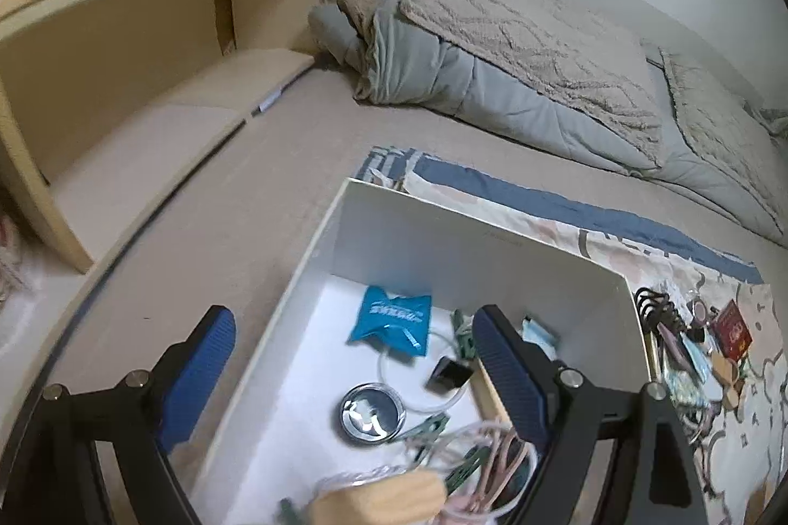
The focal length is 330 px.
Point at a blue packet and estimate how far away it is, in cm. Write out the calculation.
Location: (397, 322)
Opposite edges: (358, 314), (428, 327)
Span in pixels = sqrt((428 - 358)^2 + (327 - 314)^2) = 71 px
Physical span ≈ 6.2 cm
Distance = focal length * physical span / span in pixels = 330 * 6.2 / 71 = 28.8 cm
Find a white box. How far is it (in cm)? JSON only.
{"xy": [277, 442], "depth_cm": 20.0}
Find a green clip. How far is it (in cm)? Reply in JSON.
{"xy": [458, 319], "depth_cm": 29.6}
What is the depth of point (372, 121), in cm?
57.2
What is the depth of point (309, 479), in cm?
18.3
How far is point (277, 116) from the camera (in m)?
0.553
